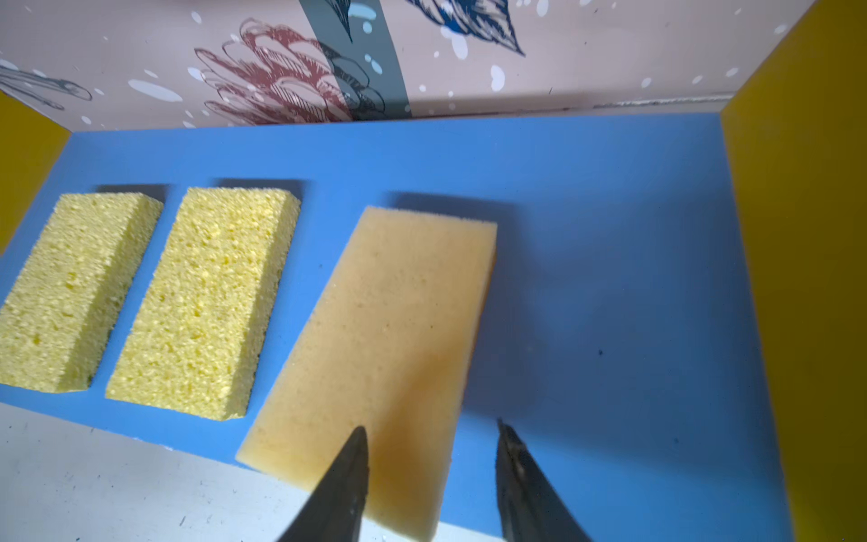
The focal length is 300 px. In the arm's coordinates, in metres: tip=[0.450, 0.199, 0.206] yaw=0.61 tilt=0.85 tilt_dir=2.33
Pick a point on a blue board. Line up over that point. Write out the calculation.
Blue board: pixel (618, 358)
Going straight down, the gripper lands at: (437, 437)
Error right in the image ~ 0.076 m
Error up in the image ~ 0.027 m
Image right, in the arm's axes = (cos(yaw), sin(yaw)) = (cos(0.61), sin(0.61)) = (0.820, 0.573)
Image up, in the arm's axes = (-sin(yaw), cos(yaw)) = (-0.573, 0.820)
Move = error right * image right + error up * image up = 0.076 * (0.820, 0.573) + 0.027 * (-0.573, 0.820) = (0.047, 0.066) m
Goal = tip + move = (0.450, 0.199) + (0.047, 0.066) = (0.497, 0.265) m
Distance to move = sqrt(0.047**2 + 0.066**2) = 0.081 m
Lined up to begin with (within 0.02 m)? 0.081 >= 0.02, so no
